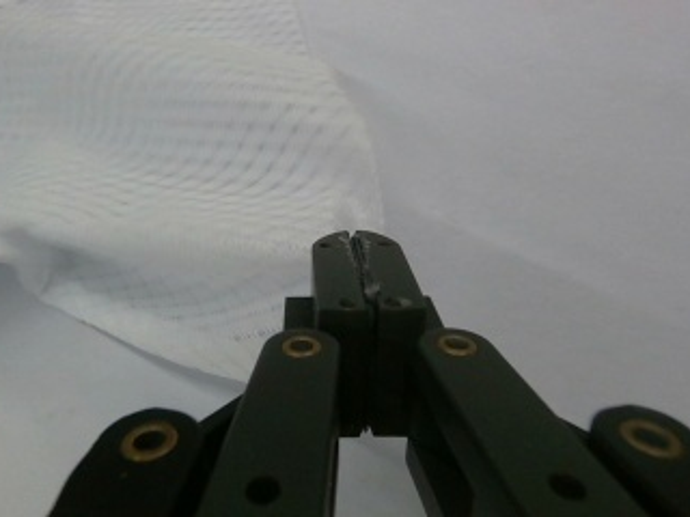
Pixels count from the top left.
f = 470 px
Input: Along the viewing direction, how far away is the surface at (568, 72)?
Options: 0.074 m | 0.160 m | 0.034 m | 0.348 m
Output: 0.160 m
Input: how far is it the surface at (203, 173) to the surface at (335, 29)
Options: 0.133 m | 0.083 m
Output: 0.083 m
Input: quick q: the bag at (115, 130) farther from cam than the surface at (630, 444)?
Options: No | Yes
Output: Yes
